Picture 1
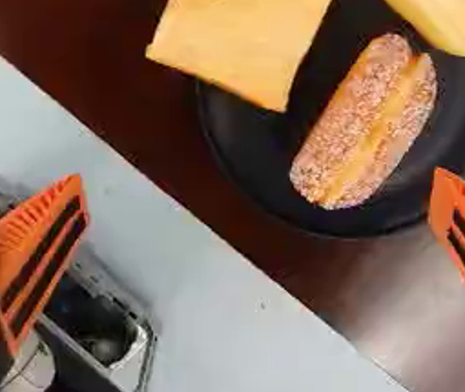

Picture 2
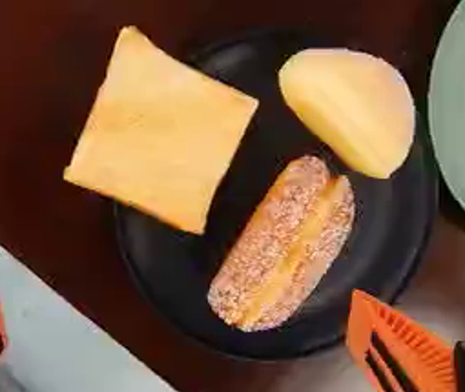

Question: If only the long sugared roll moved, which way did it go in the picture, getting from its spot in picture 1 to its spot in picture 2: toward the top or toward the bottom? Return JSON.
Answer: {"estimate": "toward the bottom"}

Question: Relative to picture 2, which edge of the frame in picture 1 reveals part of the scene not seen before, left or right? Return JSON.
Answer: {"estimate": "left"}

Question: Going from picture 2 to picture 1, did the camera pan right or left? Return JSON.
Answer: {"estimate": "left"}

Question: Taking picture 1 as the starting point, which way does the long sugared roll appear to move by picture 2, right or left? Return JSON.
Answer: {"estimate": "left"}

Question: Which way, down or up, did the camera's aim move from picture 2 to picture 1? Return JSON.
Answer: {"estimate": "down"}

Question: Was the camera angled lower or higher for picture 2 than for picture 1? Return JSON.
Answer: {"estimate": "higher"}

